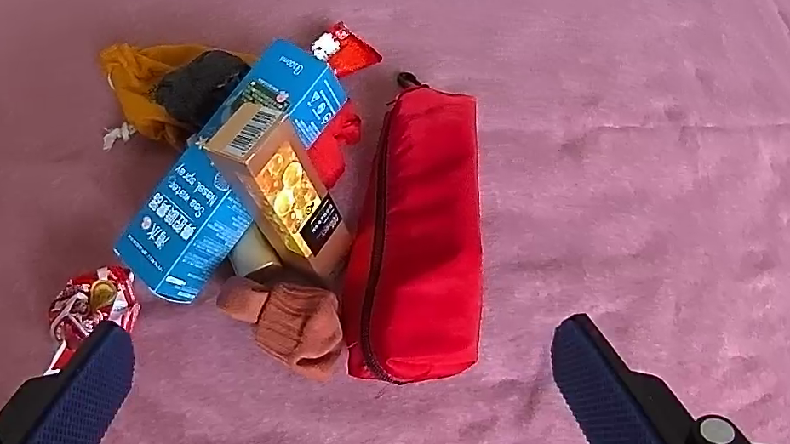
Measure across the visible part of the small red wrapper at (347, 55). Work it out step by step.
Actual size: about 4.5 cm
Edge pixels: (322, 33), (364, 69)
Apparent size = sqrt((364 - 322)^2 + (69 - 33)^2) = 55 px
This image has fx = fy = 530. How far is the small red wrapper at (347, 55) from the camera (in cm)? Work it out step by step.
Distance = focal length * actual size / apparent size = 530 * 4.5 / 55 = 43.4 cm
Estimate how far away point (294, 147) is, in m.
0.274
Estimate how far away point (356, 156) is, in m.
0.391
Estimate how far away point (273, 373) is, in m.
0.314
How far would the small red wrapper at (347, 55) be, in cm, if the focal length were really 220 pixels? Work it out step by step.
Distance = focal length * actual size / apparent size = 220 * 4.5 / 55 = 18.0 cm
